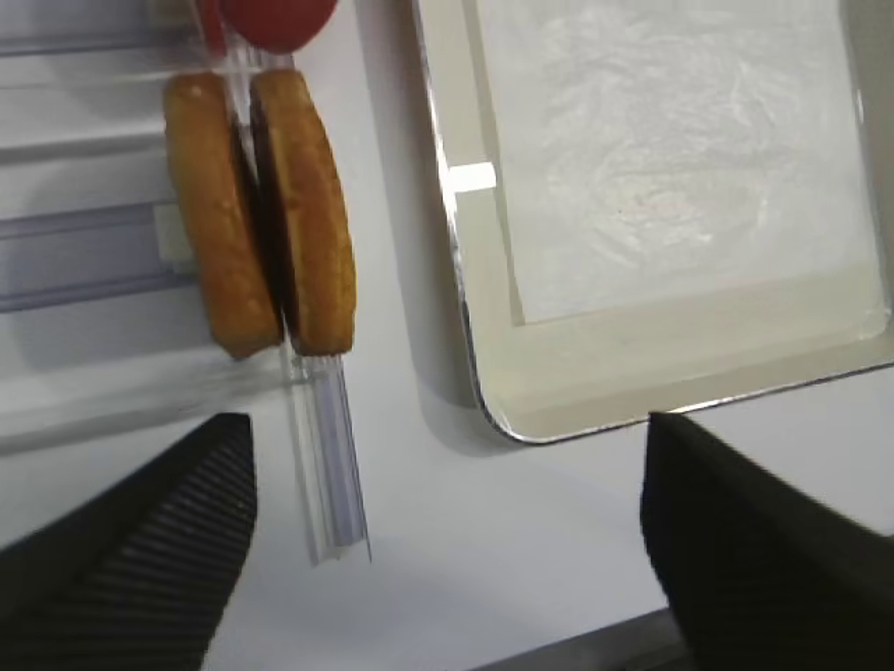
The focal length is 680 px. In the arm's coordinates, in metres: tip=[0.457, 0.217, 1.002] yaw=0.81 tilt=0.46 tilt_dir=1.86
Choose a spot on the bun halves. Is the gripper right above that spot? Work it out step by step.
Bun halves: at (320, 224)
Where the gripper would land: (345, 377)
Gap right in the picture ~ -0.017 m
Gap up in the picture ~ 0.053 m
Picture right, in the arm's axes = (cos(yaw), sin(yaw)) = (cos(0.81), sin(0.81)) = (0.689, 0.724)
Picture up, in the arm's axes = (-sin(yaw), cos(yaw)) = (-0.724, 0.689)
Move = gap right * picture right + gap up * picture up = -0.017 * (0.689, 0.724) + 0.053 * (-0.724, 0.689) = (-0.050, 0.024) m
Target = tip + move = (0.457, 0.217) + (-0.050, 0.024) = (0.407, 0.241) m
Distance to move = sqrt((-0.050)**2 + 0.024**2) = 0.055 m
Lined up (within 0.02 m)? 0.055 >= 0.02, so no
